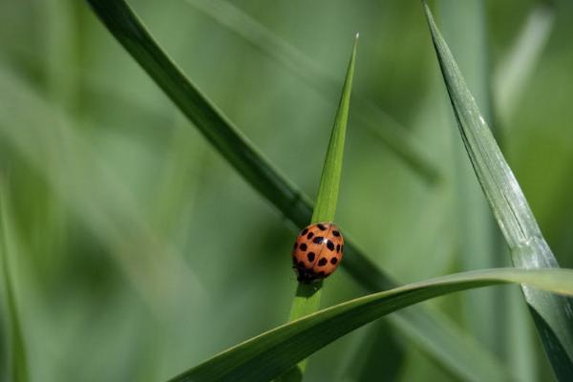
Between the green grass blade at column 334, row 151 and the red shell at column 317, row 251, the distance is 2.7cm.
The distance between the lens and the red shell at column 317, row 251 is 12.9cm.
